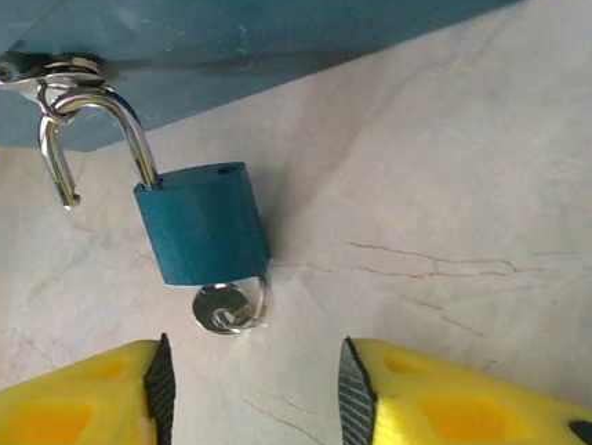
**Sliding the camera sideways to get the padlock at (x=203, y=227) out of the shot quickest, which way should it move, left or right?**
Right

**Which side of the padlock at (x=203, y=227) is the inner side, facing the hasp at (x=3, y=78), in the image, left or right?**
Left

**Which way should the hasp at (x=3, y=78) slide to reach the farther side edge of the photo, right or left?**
Right

